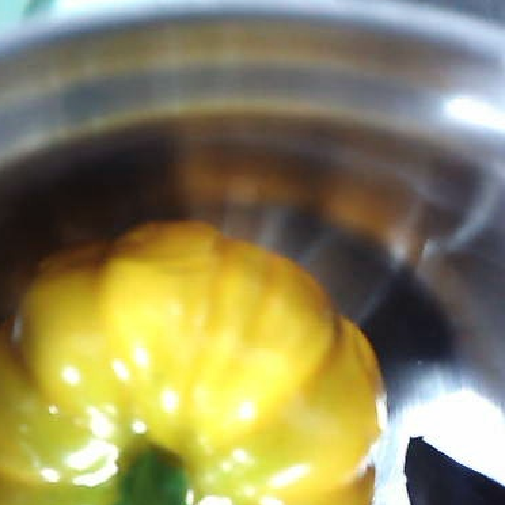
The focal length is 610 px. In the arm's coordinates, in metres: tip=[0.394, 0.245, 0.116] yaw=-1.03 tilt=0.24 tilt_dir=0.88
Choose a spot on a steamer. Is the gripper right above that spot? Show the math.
Steamer: pixel (193, 99)
Where the gripper would land: (195, 459)
Gap right in the image ~ -0.002 m
Gap up in the image ~ 0.072 m
Image right, in the arm's axes = (cos(yaw), sin(yaw)) = (cos(-1.03), sin(-1.03)) = (0.515, -0.857)
Image up, in the arm's axes = (-sin(yaw), cos(yaw)) = (0.857, 0.515)
Move = gap right * image right + gap up * image up = -0.002 * (0.515, -0.857) + 0.072 * (0.857, 0.515) = (0.061, 0.039) m
Target = tip + move = (0.394, 0.245) + (0.061, 0.039) = (0.455, 0.284) m
Distance to move = sqrt(0.061**2 + 0.039**2) = 0.072 m
Lined up (within 0.02 m)? 0.072 >= 0.02, so no
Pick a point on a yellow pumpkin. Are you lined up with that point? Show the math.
Yellow pumpkin: pixel (179, 412)
Where the gripper would land: (195, 459)
Gap right in the image ~ -0.001 m
Gap up in the image ~ 0.018 m
Image right, in the arm's axes = (cos(yaw), sin(yaw)) = (cos(-1.03), sin(-1.03)) = (0.515, -0.857)
Image up, in the arm's axes = (-sin(yaw), cos(yaw)) = (0.857, 0.515)
Move = gap right * image right + gap up * image up = -0.001 * (0.515, -0.857) + 0.018 * (0.857, 0.515) = (0.015, 0.010) m
Target = tip + move = (0.394, 0.245) + (0.015, 0.010) = (0.409, 0.255) m
Distance to move = sqrt(0.015**2 + 0.010**2) = 0.018 m
Lined up (within 0.02 m)? 0.018 < 0.02, so yes
